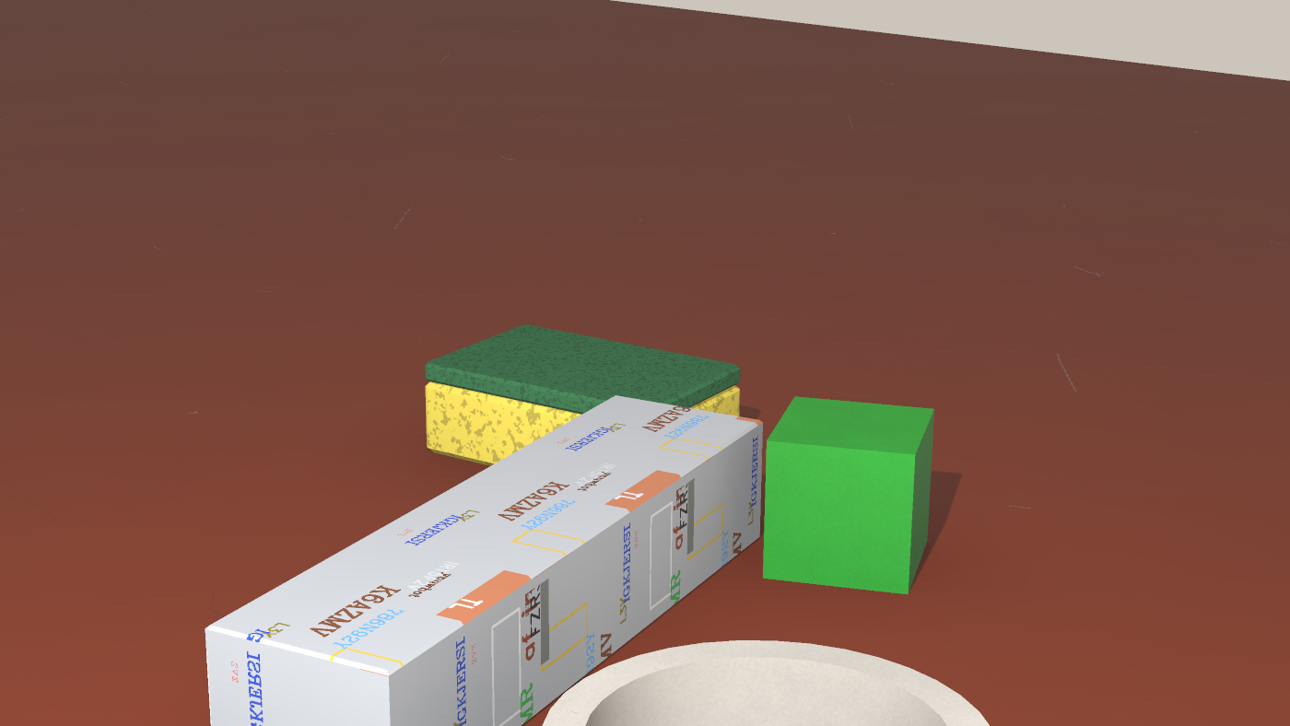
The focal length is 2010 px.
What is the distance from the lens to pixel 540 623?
1.531 feet

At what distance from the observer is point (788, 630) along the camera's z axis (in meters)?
0.52

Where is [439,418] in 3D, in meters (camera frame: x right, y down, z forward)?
(-0.065, 0.018, 0.639)

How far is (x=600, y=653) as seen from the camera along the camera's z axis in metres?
0.50

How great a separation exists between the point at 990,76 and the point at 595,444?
913mm

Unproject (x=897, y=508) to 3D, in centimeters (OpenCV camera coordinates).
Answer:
(6.7, 3.9, 53.5)

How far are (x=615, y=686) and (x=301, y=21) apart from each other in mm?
1286

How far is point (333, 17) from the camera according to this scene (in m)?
1.67

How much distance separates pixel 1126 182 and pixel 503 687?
0.69m

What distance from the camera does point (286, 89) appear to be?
4.327ft

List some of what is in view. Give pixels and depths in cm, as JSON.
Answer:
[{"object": "cube", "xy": [848, 494], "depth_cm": 53.8}]

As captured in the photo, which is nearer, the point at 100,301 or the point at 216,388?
the point at 216,388

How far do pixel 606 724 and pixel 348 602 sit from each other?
64mm

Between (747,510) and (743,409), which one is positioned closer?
(747,510)

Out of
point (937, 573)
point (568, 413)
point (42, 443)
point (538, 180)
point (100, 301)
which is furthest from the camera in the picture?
point (538, 180)

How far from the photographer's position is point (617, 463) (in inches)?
20.93

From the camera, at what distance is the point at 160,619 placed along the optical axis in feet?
1.71

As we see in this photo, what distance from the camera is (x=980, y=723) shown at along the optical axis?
0.42 m
